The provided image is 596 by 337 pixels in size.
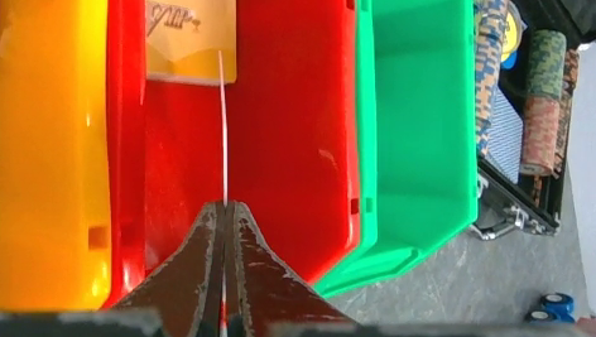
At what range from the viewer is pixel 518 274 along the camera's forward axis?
1.993 ft

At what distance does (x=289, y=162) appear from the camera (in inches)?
10.06

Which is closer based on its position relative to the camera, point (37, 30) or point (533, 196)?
point (37, 30)

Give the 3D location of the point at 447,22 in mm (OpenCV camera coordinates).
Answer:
(87, -87, 331)

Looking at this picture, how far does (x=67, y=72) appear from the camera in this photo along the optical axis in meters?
0.149

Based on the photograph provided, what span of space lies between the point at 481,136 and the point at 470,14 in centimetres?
12.0

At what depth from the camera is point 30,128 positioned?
0.543ft

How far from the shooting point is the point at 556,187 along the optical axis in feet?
1.931

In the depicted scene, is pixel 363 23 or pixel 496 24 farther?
pixel 496 24

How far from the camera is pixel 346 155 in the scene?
236mm

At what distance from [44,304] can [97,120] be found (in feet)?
0.197

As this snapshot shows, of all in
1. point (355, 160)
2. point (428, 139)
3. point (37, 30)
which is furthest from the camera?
point (428, 139)

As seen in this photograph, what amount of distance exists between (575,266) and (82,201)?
0.754 meters

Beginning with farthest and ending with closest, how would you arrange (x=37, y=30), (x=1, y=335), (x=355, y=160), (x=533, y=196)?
1. (x=533, y=196)
2. (x=355, y=160)
3. (x=37, y=30)
4. (x=1, y=335)

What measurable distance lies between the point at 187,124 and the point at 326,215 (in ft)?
0.265

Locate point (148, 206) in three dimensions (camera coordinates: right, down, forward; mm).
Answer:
(-70, 18, 248)

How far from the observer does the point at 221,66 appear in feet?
0.872

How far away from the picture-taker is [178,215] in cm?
26.1

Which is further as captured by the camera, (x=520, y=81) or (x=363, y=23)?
(x=520, y=81)

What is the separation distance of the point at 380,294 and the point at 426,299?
6.9 centimetres

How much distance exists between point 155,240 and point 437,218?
174mm

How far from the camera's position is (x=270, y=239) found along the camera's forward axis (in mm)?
267

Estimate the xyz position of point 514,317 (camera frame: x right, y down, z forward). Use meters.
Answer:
(0.221, 0.153, 0.601)
